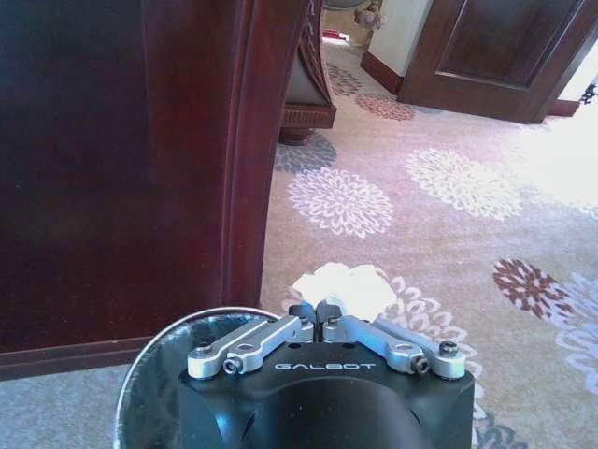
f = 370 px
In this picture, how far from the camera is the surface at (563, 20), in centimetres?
approximately 165.2 centimetres
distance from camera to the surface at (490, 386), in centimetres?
approximately 72.1 centimetres
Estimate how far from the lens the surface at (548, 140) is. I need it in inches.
approximately 72.5 inches
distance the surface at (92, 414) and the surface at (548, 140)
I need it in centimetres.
approximately 217.6 centimetres
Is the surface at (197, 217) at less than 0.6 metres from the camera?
yes
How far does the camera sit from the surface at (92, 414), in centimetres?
approximately 55.5 centimetres
